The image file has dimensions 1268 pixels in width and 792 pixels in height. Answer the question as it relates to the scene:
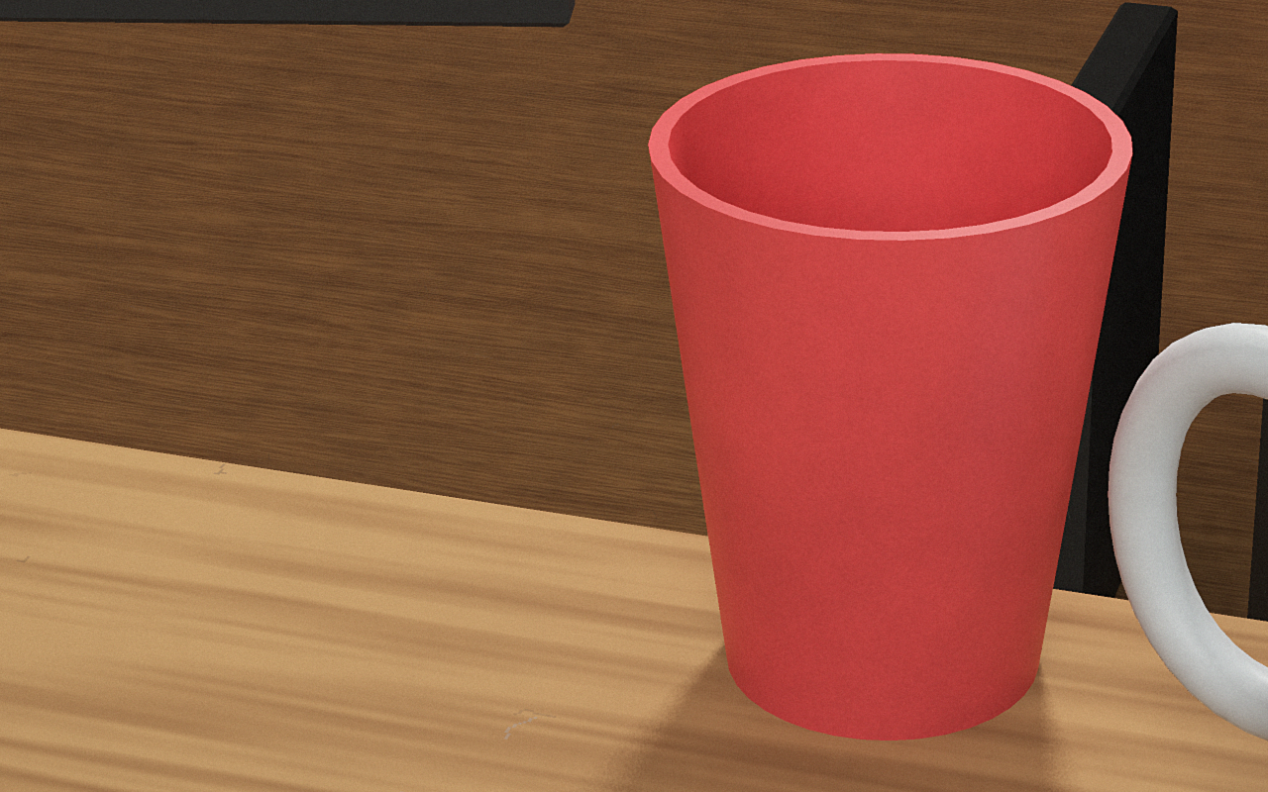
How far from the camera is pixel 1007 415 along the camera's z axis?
486 mm

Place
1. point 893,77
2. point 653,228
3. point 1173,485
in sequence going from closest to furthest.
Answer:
point 1173,485, point 893,77, point 653,228

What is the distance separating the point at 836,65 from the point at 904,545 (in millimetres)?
83

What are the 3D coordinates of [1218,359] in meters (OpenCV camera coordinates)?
(0.083, -0.005, 0.459)

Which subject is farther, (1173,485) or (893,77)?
(893,77)

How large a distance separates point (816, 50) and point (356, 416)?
83.1 centimetres

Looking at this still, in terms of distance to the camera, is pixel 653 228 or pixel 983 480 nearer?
pixel 983 480

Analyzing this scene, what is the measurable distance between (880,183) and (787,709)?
8.8cm

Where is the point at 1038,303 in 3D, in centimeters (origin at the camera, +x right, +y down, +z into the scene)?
(5.9, -1.4, 47.7)

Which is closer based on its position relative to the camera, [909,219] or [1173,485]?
[1173,485]

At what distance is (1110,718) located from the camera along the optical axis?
520 mm

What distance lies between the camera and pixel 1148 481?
18.81 inches

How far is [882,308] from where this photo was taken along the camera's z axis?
1.543 feet

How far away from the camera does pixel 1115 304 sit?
2.028 meters

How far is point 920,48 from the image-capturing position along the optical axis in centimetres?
309.8

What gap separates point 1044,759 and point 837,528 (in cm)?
5.2

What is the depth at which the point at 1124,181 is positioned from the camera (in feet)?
1.596

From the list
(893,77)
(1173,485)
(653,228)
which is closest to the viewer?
(1173,485)

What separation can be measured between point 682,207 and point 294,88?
259.3 centimetres

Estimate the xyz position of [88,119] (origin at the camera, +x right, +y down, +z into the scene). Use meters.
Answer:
(-0.501, -0.254, 2.986)

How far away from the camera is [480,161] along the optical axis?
287.5 cm

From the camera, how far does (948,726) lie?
51.6cm

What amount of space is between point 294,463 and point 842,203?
186.8cm
